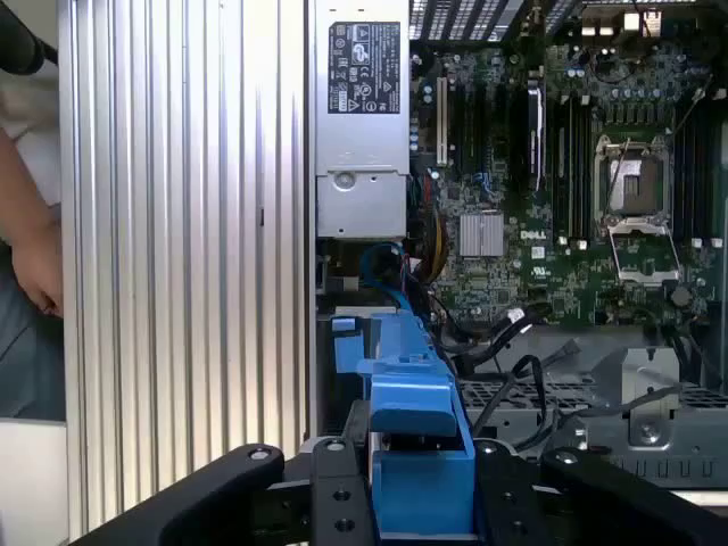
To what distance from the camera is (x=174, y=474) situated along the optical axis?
49.2cm

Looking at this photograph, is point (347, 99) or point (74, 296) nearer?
point (347, 99)

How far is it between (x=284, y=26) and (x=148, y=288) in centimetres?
31.7

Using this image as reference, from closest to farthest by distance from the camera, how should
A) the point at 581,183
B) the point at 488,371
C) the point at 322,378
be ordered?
the point at 322,378 → the point at 581,183 → the point at 488,371

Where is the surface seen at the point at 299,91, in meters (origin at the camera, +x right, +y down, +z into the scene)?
(-0.070, -0.199, 0.477)

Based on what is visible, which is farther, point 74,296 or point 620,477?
point 74,296

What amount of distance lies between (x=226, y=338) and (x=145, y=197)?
0.175 metres

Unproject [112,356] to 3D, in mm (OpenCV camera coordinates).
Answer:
(-276, 85, 486)

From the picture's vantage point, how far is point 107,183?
48.0 centimetres

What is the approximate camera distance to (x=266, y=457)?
0.347ft

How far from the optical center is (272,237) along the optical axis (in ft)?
1.587

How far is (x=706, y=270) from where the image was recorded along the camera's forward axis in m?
0.448

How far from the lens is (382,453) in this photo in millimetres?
107

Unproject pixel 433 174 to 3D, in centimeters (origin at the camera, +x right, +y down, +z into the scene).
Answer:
(6.9, -10.4, 44.9)

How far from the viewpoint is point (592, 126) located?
0.448 meters

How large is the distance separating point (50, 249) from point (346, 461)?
676 mm

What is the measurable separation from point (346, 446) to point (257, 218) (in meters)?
0.401

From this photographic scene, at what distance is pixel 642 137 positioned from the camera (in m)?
0.449

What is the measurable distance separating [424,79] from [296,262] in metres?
0.227

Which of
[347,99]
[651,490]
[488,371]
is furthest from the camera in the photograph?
[488,371]

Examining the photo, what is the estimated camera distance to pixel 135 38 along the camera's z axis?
1.558ft

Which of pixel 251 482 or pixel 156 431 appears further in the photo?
pixel 156 431

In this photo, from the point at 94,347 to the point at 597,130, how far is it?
0.576 meters
